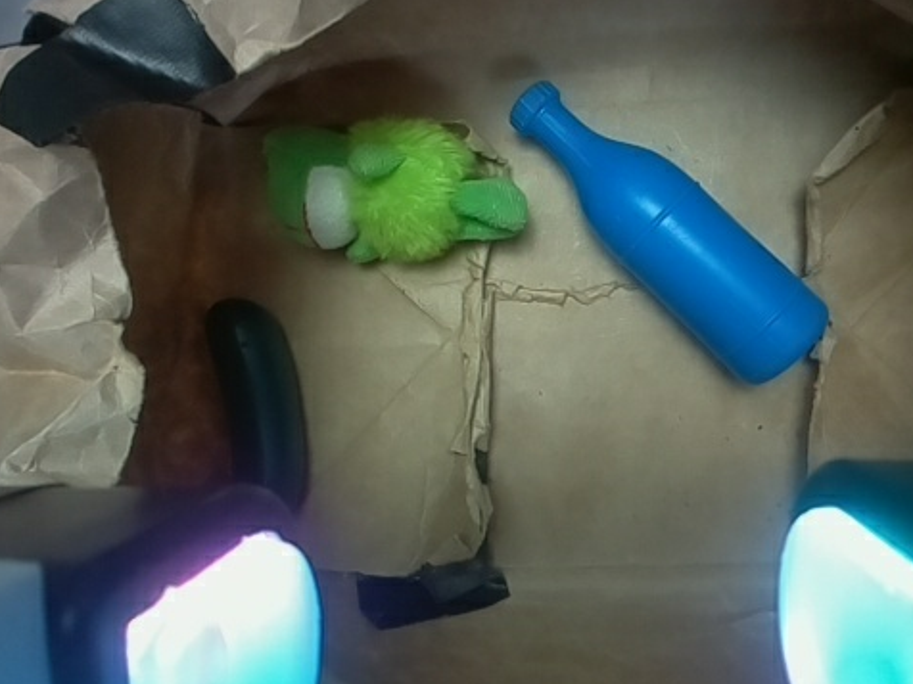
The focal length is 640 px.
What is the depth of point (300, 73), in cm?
20.4
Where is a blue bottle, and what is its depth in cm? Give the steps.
Location: (731, 294)
Opposite edges: (528, 89), (799, 360)
Size in pixels = sqrt((799 - 528)**2 + (360 - 89)**2) = 383 px
Real size ~ 11.4 cm
Distance from the camera = focal length * real size / size in pixels = 640 * 11.4 / 383 = 19.0 cm
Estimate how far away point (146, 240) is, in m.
0.188
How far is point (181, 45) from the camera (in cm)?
11.2
